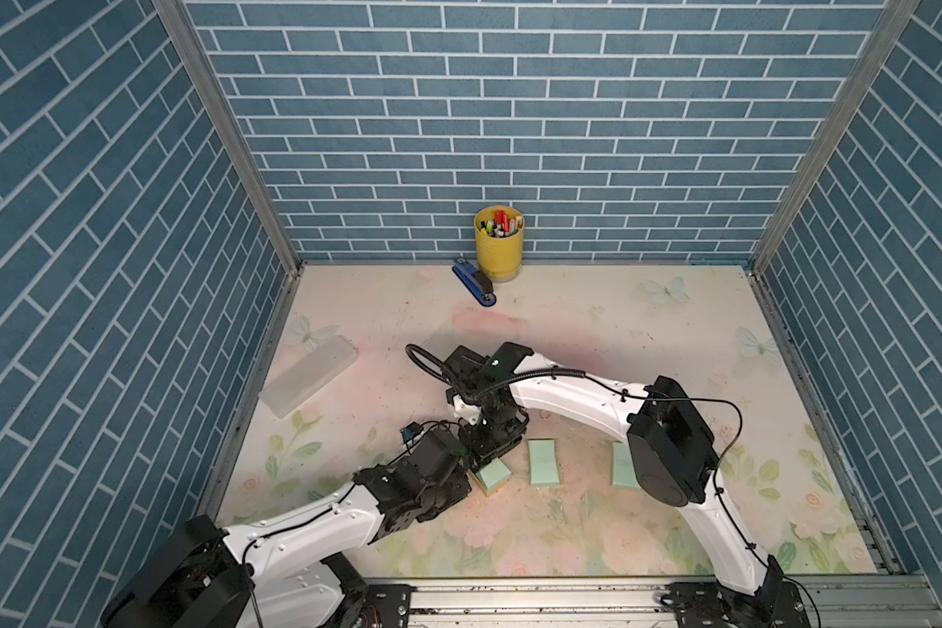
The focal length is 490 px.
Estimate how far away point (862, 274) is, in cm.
92.1
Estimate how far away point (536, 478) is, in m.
0.865
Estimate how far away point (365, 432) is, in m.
0.948
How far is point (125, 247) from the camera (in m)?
0.725
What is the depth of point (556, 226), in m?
1.186
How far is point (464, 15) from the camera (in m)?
0.825
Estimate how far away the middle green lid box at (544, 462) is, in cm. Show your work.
Physical size ≈ 8.6 cm
Edges: (544, 437), (544, 486)
Size in the image = 486 - 437 = 49 px
Depth = focal length × physical size / size in the image = 490 × 8.6 / 49 = 86.0 cm
